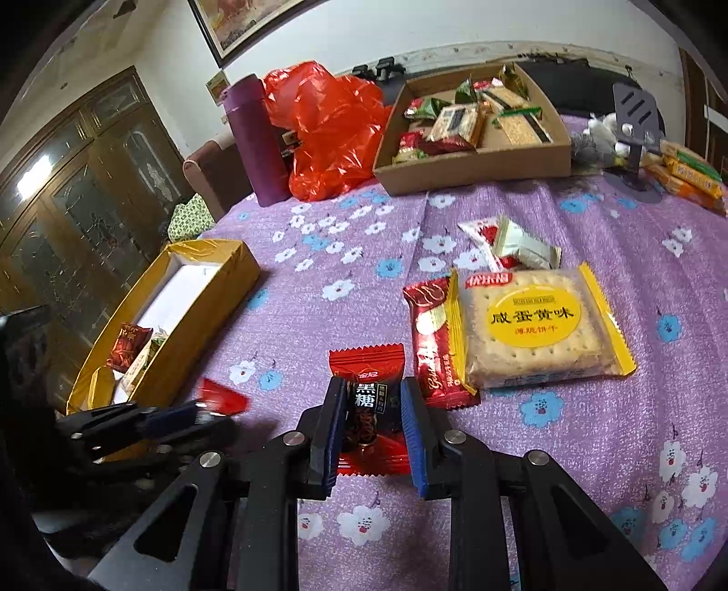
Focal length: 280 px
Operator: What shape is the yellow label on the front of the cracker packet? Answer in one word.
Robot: Oval
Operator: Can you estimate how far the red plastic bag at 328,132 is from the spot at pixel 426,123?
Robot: 143 mm
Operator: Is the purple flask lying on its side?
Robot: No, the purple flask is standing upright.
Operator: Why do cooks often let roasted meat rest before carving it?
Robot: Resting helps the meat hold on to its juices when it is cut.
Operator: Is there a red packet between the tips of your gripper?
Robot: Yes, there is.
